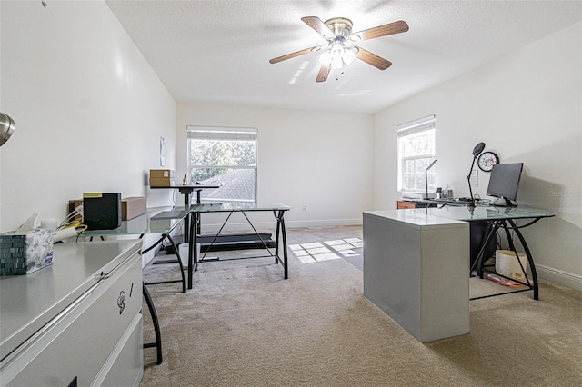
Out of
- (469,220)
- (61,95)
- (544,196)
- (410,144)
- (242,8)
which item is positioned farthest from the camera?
(410,144)

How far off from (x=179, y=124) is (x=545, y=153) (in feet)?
18.4

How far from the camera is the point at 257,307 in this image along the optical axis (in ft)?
7.46

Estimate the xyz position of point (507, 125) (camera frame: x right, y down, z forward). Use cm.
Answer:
(264, -83, 326)

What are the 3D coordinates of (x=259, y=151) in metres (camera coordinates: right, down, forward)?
(-0.66, -0.90, 5.66)

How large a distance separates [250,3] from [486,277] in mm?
3611

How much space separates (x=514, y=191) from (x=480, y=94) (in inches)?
60.3

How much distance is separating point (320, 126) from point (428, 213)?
4097mm

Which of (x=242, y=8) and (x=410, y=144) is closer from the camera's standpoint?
(x=242, y=8)

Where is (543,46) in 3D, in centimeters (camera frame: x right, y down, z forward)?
(272, -158, 288)

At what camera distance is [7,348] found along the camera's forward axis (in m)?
0.52

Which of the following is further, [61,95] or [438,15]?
[438,15]

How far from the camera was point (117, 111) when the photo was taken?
2537mm

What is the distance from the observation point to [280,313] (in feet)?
7.08

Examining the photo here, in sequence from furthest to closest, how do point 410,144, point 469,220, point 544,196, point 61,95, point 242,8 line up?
point 410,144
point 544,196
point 242,8
point 469,220
point 61,95

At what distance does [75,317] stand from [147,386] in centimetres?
92

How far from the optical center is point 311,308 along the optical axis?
2.24 meters

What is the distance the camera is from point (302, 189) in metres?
5.93

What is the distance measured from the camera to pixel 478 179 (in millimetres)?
3680

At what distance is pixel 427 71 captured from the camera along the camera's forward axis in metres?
3.75

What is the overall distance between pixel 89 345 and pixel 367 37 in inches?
108

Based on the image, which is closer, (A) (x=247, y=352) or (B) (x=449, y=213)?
(A) (x=247, y=352)

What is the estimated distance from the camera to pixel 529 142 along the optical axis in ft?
9.94
